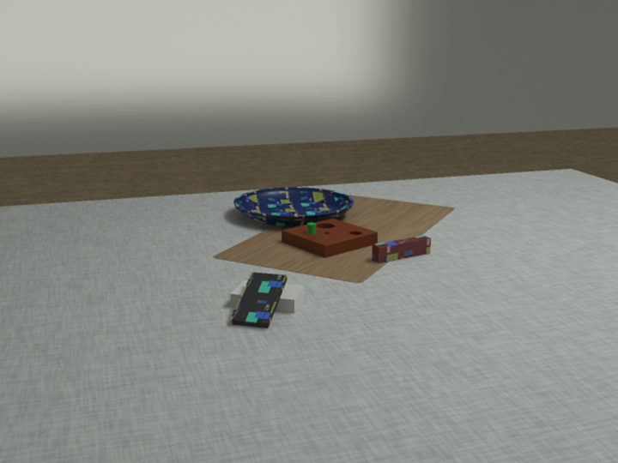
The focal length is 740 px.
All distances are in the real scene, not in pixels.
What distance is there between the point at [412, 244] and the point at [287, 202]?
approx. 13.4 inches
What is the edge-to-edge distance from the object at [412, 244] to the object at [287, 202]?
approx. 6.4 inches
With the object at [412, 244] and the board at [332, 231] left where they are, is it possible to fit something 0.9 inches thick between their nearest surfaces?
yes
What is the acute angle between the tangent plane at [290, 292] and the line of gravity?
approx. 90°
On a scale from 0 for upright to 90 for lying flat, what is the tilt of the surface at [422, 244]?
approx. 1°
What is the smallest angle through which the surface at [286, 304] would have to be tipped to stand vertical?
approx. 0°
